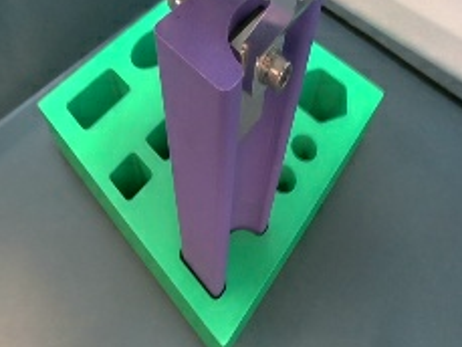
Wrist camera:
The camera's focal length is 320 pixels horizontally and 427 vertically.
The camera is 26.3 cm above the table.
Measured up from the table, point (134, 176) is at 2.6 cm.
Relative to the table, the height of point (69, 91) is 4.1 cm.
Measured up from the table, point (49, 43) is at 2.7 cm.
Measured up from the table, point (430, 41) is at 22.2 cm.
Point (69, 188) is 0.0 cm above the table.
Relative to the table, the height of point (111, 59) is 4.7 cm.
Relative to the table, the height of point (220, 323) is 5.0 cm.
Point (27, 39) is 4.1 cm above the table.
